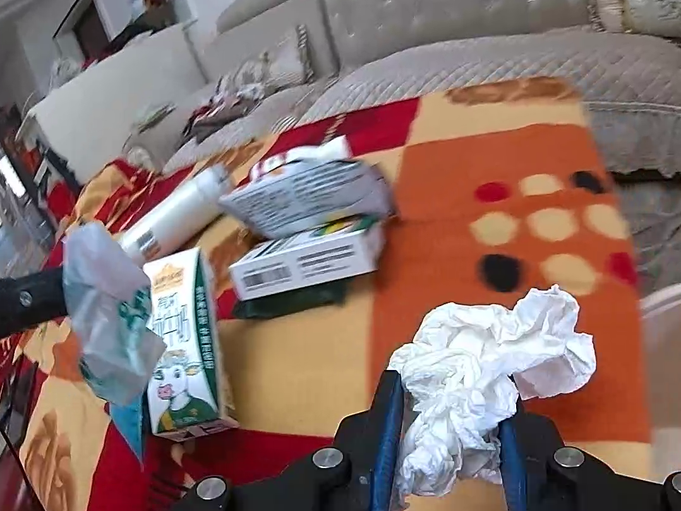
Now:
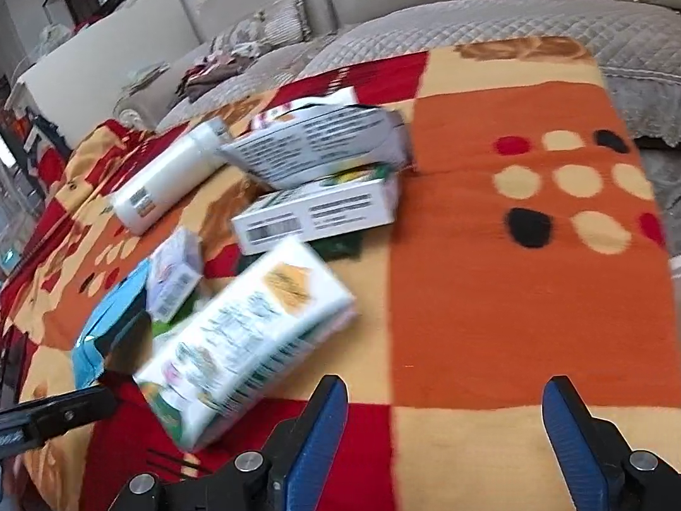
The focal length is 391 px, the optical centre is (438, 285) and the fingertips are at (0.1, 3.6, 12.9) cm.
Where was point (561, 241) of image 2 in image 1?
[532, 285]
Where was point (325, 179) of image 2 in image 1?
[314, 229]
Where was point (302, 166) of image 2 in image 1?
[293, 217]
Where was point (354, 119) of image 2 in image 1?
[338, 173]
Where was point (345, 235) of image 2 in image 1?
[330, 283]
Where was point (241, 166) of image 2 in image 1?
[237, 216]
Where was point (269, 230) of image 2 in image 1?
[262, 277]
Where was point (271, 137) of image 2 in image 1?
[263, 191]
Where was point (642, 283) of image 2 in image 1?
[609, 323]
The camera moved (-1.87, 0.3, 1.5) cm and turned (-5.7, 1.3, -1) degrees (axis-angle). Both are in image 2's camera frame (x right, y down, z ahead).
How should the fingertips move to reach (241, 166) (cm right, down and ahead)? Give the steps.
In image 1: (237, 216)
Lens distortion: too large to triangulate
Depth by eye ≈ 24.3 cm
Right of the camera ≈ -14.1 cm
Down from the camera ≈ -8.5 cm
From the fingertips = (right, down, depth) - fingertips = (-14.1, -8.5, 24.3) - (0.1, 3.6, 12.9) = (-14.2, -12.1, 11.4) cm
Would closing now pinch that exact spot? no
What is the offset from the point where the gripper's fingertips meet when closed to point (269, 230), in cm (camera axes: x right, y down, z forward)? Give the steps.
In image 1: (262, 277)
Lens distortion: small
With the camera's turn undone = (262, 277) rotated by (5.7, -1.3, 1) degrees = (250, 234)
Disparity in x = 250 - 269 = -19 px
Pixels from centre = 250 - 438 = -188 px
Depth = (focal length * move right - pixels from centre * move ahead) / disparity = (391 * (-1.87) - (-188) * 1.5) / (-19) = (-731.17 - (-282)) / (-19) = -449.17 / (-19) = 23.6 cm
Right of the camera ≈ -11.0 cm
Down from the camera ≈ -3.6 cm
From the fingertips = (right, down, depth) - fingertips = (-11.0, -3.6, 23.6) - (0.1, 3.6, 12.9) = (-11.1, -7.2, 10.7) cm
Would closing now pinch that exact spot? no
